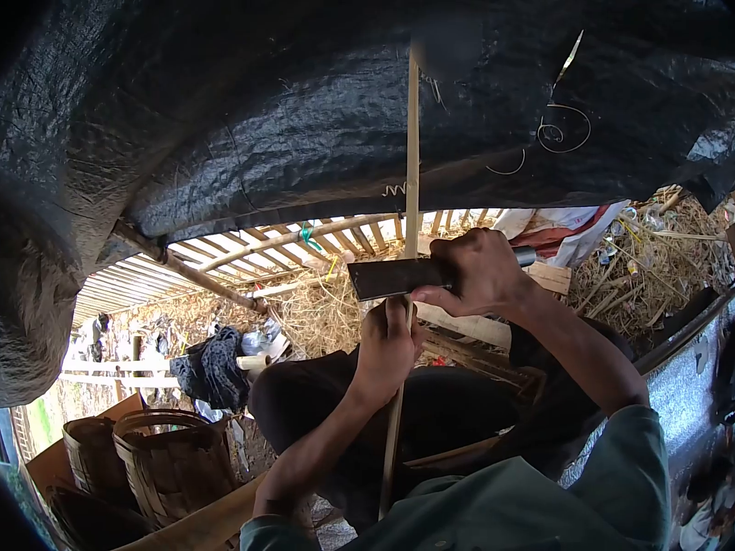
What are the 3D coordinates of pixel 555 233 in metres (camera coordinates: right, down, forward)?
(0.758, -0.171, 0.949)

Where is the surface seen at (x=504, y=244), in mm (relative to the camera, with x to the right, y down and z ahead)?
(149, -34, 281)

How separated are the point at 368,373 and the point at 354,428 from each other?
0.071 m

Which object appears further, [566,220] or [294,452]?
[566,220]

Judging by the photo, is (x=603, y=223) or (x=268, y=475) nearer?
(x=268, y=475)

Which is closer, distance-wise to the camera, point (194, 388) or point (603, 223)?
point (603, 223)

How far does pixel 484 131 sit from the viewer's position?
378 mm

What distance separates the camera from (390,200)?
697mm

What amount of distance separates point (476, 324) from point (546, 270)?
309 mm

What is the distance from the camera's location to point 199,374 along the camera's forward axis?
121.2 cm

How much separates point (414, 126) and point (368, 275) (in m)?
0.172

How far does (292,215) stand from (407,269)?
0.585 m

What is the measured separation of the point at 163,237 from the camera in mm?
802

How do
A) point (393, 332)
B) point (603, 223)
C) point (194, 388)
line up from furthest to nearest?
point (194, 388)
point (603, 223)
point (393, 332)

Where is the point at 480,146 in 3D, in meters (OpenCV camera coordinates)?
(0.184, -0.213, 0.403)

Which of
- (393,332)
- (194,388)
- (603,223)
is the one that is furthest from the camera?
(194,388)

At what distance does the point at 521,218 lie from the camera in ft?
3.174

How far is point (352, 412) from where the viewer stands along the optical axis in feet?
0.837

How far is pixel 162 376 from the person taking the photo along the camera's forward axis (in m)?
1.501

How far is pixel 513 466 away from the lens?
0.943 ft

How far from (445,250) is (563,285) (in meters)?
0.776

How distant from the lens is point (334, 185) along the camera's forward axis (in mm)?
535

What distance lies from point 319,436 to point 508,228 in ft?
3.536
